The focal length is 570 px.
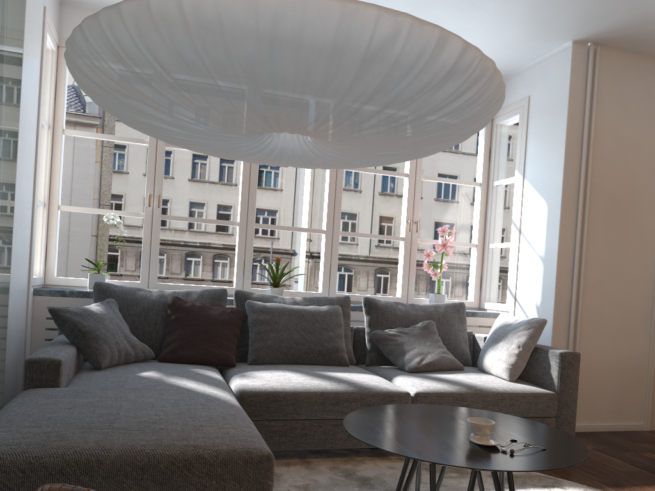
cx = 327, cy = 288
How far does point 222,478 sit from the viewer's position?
71.2 inches

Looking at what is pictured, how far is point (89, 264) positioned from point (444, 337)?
5833 cm

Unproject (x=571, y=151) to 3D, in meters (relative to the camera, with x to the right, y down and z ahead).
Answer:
(1.74, -0.98, 4.03)

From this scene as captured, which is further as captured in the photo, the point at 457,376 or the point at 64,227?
the point at 64,227

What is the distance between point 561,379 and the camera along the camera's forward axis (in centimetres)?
338

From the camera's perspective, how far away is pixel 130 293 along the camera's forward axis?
3.52 m

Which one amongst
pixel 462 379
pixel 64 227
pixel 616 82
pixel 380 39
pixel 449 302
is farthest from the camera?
pixel 64 227

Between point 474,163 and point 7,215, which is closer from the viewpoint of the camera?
point 7,215

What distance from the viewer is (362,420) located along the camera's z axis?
2.09 m

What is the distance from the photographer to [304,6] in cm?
130

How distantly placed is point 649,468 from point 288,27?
3285 millimetres

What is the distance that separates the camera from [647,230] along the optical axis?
4.25 metres

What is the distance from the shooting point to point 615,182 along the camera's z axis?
4155mm

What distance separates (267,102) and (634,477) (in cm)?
290

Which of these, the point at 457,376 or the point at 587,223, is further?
the point at 587,223

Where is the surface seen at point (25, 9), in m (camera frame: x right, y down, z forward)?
(-1.59, -1.47, 2.98)

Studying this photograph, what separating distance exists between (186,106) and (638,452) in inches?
139

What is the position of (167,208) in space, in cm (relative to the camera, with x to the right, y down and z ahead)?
(-1648, -816, 5819)

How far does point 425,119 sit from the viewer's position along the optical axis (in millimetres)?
1708

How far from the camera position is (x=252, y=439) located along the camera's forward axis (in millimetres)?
1961

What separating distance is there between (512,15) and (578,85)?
76 centimetres

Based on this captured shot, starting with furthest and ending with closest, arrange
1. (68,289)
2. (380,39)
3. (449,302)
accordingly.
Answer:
1. (449,302)
2. (68,289)
3. (380,39)

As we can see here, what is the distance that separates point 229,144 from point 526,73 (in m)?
3.35
